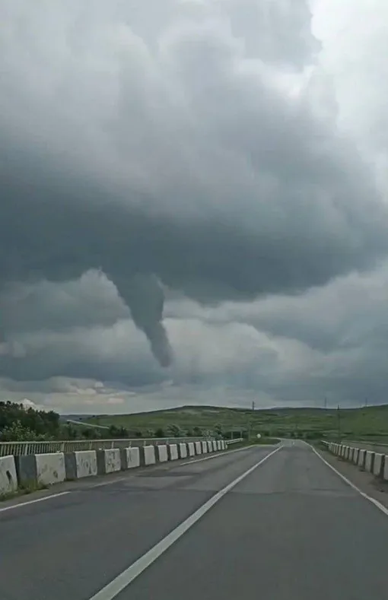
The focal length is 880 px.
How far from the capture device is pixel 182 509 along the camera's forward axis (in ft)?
63.2

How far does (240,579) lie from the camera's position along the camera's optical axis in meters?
10.4

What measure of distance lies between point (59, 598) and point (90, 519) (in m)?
7.72

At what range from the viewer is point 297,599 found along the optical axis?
920 centimetres

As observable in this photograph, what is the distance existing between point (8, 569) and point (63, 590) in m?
1.62

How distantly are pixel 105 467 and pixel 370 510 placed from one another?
15234 millimetres

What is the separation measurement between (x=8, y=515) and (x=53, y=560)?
20.5ft

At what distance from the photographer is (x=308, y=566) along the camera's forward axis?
37.4 feet

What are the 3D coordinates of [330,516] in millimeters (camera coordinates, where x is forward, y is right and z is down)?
(18453, 2869, 4554)

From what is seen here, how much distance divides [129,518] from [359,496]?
9.81 metres

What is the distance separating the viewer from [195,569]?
10984 mm

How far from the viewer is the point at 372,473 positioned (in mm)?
39625

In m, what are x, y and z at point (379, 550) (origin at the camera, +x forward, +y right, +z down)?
(13.38, 2.82, 3.81)

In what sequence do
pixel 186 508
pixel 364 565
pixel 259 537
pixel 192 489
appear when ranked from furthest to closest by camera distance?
pixel 192 489 > pixel 186 508 > pixel 259 537 > pixel 364 565

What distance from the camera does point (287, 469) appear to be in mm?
40688

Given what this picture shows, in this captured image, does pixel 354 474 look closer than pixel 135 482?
No

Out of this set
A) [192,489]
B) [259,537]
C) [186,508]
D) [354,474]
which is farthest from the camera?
[354,474]

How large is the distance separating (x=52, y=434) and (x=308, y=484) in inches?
1861

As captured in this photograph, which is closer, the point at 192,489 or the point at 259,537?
the point at 259,537

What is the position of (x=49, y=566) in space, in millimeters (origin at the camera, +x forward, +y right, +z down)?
(11109, -1833, 3377)

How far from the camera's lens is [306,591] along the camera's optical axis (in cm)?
968

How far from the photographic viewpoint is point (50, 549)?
12.7m
